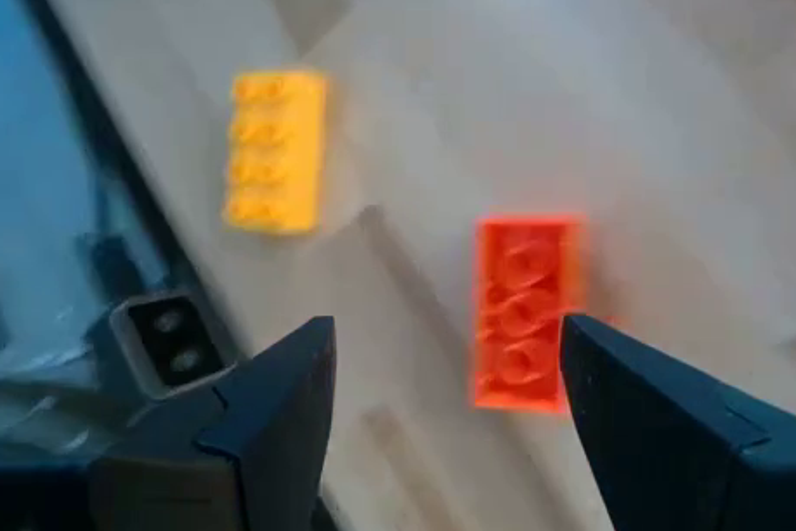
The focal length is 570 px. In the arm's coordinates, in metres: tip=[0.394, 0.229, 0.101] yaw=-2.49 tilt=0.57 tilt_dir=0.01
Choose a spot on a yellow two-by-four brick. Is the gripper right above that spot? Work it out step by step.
Yellow two-by-four brick: pixel (274, 169)
Spot straight below the gripper: (552, 290)
Offset right in the picture ≈ -0.106 m
Offset up in the picture ≈ 0.043 m
Picture right, in the arm's axes = (cos(yaw), sin(yaw)) = (cos(-2.49), sin(-2.49)) = (-0.795, -0.606)
Picture up, in the arm's axes = (-sin(yaw), cos(yaw)) = (0.606, -0.795)
Move = offset right * picture right + offset up * picture up = -0.106 * (-0.795, -0.606) + 0.043 * (0.606, -0.795) = (0.110, 0.030) m
Target = tip + move = (0.394, 0.229) + (0.110, 0.030) = (0.504, 0.259) m
Length of the move = sqrt(0.110^2 + 0.030^2) = 0.114 m
Lined up (within 0.02 m)? 0.114 >= 0.02, so no
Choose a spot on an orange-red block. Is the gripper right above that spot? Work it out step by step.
Orange-red block: pixel (528, 247)
Spot straight below the gripper: (552, 290)
Offset right in the picture ≈ -0.007 m
Offset up in the picture ≈ 0.014 m
Picture right, in the arm's axes = (cos(yaw), sin(yaw)) = (cos(-2.49), sin(-2.49)) = (-0.795, -0.606)
Picture up, in the arm's axes = (-sin(yaw), cos(yaw)) = (0.606, -0.795)
Move = offset right * picture right + offset up * picture up = -0.007 * (-0.795, -0.606) + 0.014 * (0.606, -0.795) = (0.014, -0.007) m
Target = tip + move = (0.394, 0.229) + (0.014, -0.007) = (0.408, 0.222) m
Length of the move = sqrt(0.014^2 + (-0.007)^2) = 0.016 m
Lined up (within 0.02 m)? 0.016 < 0.02, so yes
